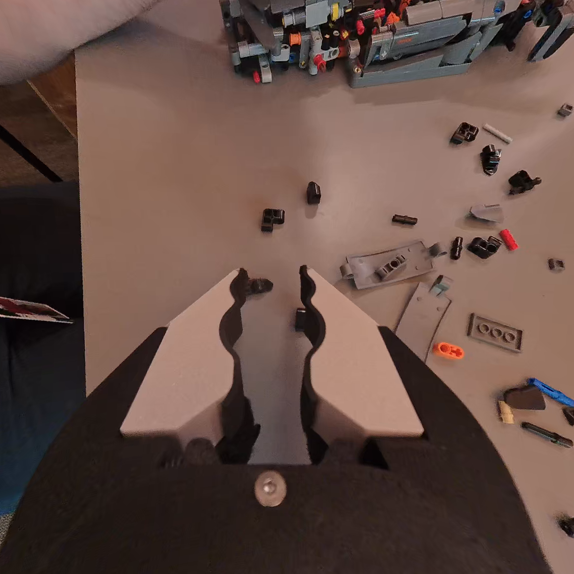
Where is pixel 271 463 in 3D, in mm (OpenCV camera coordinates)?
(-10, 102, 154)

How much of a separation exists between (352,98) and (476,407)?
0.25m

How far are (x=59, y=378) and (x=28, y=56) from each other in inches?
13.57

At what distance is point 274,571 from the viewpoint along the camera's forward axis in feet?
0.13

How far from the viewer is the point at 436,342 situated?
181 mm

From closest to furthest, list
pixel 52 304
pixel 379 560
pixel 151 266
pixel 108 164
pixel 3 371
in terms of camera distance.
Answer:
pixel 379 560
pixel 151 266
pixel 108 164
pixel 3 371
pixel 52 304

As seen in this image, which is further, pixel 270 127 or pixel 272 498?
pixel 270 127

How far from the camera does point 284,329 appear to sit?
7.07 inches

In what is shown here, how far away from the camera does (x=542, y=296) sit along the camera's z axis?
0.638 ft

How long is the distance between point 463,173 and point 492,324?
0.12m

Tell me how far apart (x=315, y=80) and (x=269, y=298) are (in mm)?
199

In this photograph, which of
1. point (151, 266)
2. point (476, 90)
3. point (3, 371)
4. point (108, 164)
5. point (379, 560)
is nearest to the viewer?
point (379, 560)

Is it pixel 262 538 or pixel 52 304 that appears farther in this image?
pixel 52 304

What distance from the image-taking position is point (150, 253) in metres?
0.19

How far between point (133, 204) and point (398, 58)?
0.796 ft

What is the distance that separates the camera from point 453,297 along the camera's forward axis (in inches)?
7.54

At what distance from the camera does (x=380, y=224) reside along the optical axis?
20.7cm

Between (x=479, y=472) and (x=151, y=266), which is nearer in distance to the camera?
(x=479, y=472)

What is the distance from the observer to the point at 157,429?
60 mm

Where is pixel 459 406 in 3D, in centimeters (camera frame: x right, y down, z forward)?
(4.2, 3.0, 6.9)

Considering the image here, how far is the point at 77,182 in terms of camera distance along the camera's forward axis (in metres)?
0.47

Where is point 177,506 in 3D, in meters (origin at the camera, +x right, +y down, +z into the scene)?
(-0.019, 0.037, 0.044)

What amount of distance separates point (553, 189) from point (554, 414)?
6.43 inches
